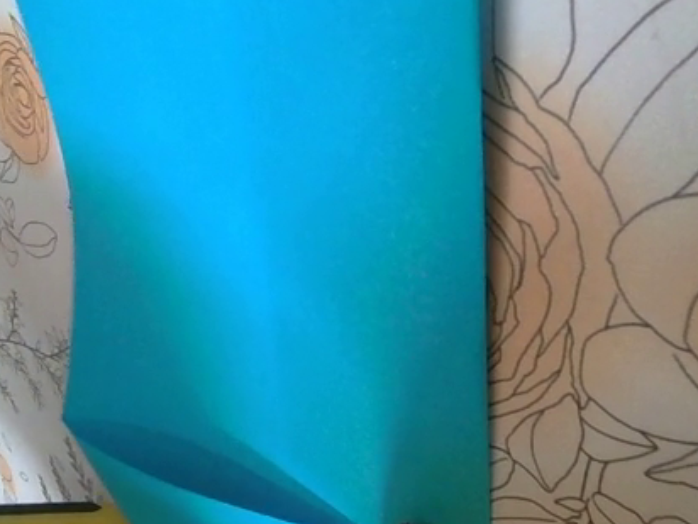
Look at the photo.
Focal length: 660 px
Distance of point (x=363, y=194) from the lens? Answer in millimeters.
About 78 millimetres.
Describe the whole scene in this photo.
A plain blue, sheet-like object with a fold near its lower end fills much of the view. Around it is a pale surface printed with dark-outlined flowers and leaves, some tinted peach or orange. A bit of something yellow and black shows at the lower left corner.
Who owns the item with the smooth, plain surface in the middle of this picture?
Can't tell from the photo.
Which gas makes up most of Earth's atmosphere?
Nitrogen.
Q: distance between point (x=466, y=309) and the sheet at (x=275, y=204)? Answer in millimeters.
About 31 millimetres.
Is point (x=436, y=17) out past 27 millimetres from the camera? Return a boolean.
True
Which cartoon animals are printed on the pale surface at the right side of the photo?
The pale surface at the right is printed with flowers and leaves, not cartoon animals.
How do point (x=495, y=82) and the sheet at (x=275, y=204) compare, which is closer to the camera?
Point (x=495, y=82).
